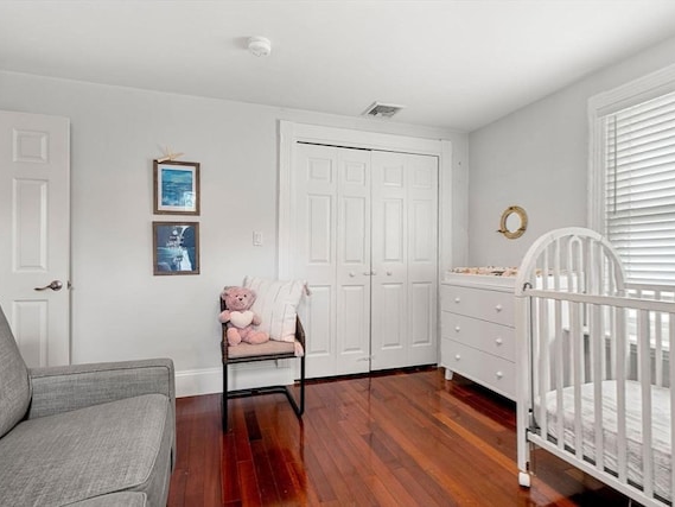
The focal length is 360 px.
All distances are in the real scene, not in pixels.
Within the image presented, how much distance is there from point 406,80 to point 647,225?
1696 millimetres

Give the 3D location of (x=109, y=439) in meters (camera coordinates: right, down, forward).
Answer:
(-0.72, 0.59, 1.11)

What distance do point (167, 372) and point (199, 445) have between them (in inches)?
27.0

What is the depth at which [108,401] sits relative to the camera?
1449 mm

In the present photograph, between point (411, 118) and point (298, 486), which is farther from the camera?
point (411, 118)

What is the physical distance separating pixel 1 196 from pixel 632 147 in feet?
12.7

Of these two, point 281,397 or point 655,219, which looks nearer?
point 655,219

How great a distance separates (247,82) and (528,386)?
97.4 inches

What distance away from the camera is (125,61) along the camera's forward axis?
2167 millimetres

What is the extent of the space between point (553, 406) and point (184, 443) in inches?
75.1

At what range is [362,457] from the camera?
74.4 inches

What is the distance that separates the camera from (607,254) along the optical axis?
202 cm

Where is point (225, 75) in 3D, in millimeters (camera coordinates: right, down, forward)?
(-741, -1179, 2364)

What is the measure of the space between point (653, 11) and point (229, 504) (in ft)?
9.80

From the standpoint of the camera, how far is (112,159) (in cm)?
250

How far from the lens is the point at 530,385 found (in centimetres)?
173

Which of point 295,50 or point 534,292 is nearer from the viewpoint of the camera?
point 534,292

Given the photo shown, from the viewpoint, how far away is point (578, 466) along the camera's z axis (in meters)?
1.47

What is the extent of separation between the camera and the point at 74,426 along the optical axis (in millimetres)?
1207

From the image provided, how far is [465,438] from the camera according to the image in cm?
210

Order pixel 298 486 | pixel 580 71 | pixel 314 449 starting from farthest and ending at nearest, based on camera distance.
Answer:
pixel 580 71, pixel 314 449, pixel 298 486

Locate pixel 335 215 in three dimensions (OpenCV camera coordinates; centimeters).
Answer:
(-2, -32, 306)

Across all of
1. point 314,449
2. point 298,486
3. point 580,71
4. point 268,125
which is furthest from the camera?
point 268,125
